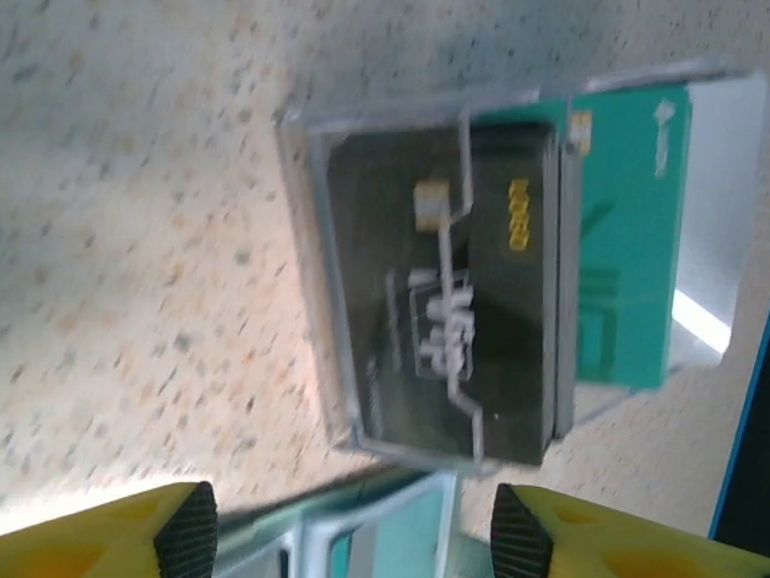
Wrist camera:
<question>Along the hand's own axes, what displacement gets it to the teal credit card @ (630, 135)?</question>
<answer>right 7.4 centimeters / up 4.5 centimeters / forward 8.9 centimeters</answer>
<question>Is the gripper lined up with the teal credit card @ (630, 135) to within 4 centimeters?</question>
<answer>no</answer>
